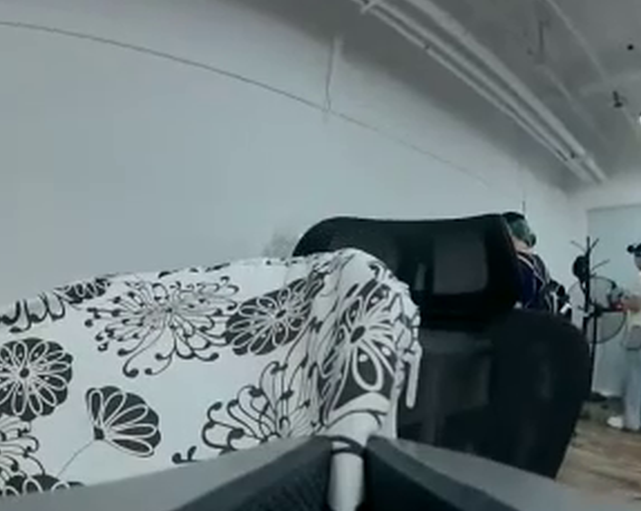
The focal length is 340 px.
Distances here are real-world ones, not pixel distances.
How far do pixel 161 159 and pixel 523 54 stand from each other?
275.8 cm

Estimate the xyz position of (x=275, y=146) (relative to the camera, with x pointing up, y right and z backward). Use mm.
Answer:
(562, -232, -1695)

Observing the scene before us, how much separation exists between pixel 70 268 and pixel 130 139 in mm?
610

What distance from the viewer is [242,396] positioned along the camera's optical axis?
0.542 ft

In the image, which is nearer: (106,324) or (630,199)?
(106,324)

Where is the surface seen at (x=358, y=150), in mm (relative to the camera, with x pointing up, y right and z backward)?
(618, 218, -1931)

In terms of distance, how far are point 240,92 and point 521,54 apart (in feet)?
7.393

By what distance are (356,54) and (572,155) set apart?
228.7cm

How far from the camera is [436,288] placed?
1.470ft

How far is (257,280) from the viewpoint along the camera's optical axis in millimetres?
225

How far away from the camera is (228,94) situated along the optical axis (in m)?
1.590

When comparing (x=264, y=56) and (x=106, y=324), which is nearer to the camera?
(x=106, y=324)

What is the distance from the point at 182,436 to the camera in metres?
0.155

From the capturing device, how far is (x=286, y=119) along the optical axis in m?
1.734

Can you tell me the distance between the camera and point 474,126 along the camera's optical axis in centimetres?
245.9

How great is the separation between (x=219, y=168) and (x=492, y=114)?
2.343 meters

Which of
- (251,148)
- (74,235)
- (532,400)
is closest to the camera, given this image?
(532,400)

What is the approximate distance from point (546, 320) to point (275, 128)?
1.615m

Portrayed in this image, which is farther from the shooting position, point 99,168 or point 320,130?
point 320,130

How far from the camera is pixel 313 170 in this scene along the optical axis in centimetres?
178.6

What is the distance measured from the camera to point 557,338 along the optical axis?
0.339 meters

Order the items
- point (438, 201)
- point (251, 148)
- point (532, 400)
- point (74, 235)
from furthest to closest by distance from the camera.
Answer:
point (438, 201) > point (251, 148) > point (74, 235) > point (532, 400)

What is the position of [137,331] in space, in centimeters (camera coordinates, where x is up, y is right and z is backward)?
(-4.8, -11.9, -20.3)
